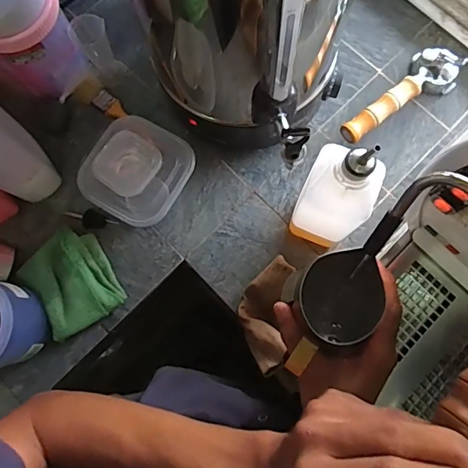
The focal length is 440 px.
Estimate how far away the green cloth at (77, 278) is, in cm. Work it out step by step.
Endpoints: (48, 239), (97, 322)
Actual size ≈ 14.0 cm
Size in the image = √((97 - 48)² + (322 - 239)²) = 96 px
Distance from the camera = focal length · actual size / size in the image = 440 · 14.0 / 96 = 64.2 cm
